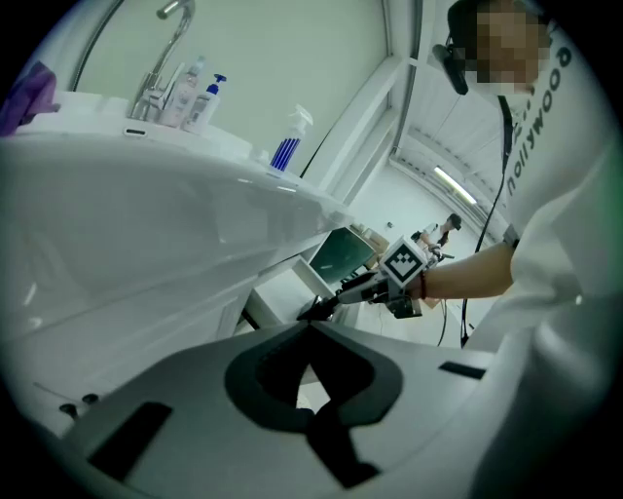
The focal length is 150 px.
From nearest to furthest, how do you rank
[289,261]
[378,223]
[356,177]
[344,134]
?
[289,261]
[344,134]
[356,177]
[378,223]

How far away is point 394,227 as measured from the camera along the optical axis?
3.726 metres

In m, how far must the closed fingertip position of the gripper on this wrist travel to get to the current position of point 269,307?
0.204

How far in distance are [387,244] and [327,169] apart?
209.8 centimetres

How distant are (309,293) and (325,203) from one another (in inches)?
15.14

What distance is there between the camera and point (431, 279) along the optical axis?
0.756 feet

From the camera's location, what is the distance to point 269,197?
0.221ft

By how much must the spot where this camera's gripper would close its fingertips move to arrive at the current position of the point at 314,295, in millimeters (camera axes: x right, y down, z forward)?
(12, 104, 384)

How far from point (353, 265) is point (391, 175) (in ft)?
11.814

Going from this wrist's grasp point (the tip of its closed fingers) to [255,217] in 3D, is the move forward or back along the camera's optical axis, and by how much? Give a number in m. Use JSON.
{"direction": "back", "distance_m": 0.041}

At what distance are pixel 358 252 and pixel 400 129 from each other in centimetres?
297.3

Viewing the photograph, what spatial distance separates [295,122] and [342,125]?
3.485ft

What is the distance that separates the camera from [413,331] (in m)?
1.792

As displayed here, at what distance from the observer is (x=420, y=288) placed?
24.3cm

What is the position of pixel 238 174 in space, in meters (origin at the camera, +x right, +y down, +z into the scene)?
(-0.026, -0.027, 0.046)

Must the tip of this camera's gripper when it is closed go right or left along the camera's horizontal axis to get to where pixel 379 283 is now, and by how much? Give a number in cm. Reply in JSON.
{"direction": "right", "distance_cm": 12.7}

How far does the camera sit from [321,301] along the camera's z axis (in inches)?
14.45

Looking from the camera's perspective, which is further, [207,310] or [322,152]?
[322,152]

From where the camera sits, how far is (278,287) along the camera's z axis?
0.411 metres

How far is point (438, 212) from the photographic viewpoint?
319.7cm

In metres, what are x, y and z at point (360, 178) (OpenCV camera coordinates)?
(1.024, -1.425, 2.667)

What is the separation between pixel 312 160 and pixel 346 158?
79.5 cm

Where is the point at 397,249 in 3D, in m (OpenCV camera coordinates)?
(0.156, -0.002, 0.236)

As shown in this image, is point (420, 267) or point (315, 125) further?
point (315, 125)

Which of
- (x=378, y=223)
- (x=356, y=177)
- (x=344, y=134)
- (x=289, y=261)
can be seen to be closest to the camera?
(x=289, y=261)

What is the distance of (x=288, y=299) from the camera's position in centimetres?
40.2

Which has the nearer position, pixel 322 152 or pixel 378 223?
pixel 322 152
